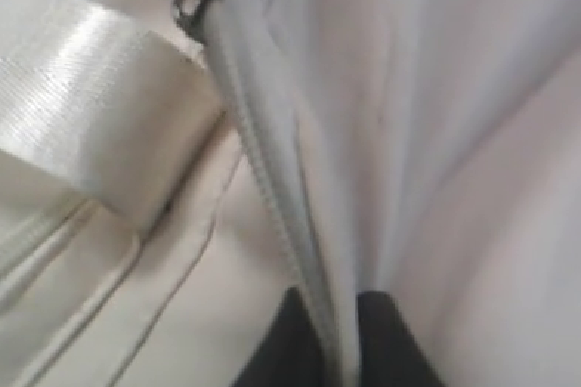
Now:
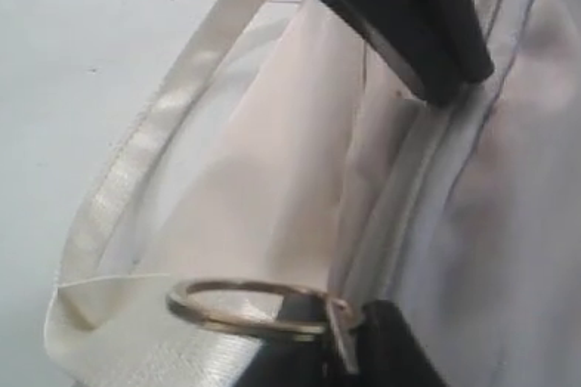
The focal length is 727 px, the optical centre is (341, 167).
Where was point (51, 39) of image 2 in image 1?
out of view
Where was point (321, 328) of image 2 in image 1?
on the gripper
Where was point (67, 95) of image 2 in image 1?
out of view
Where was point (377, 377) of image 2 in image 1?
on the gripper
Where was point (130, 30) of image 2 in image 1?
out of view
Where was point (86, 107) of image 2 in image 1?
out of view
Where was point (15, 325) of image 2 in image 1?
out of view
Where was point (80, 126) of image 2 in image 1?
out of view
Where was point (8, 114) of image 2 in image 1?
out of view
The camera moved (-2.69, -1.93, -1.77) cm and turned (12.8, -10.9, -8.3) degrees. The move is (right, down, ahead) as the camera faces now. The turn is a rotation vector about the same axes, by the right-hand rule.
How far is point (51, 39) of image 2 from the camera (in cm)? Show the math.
In image 1: out of view, so can't triangulate
Depth: about 37.1 cm
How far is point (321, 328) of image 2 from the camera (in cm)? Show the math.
In image 1: it moves with the camera, so can't triangulate
Depth: about 10.5 cm
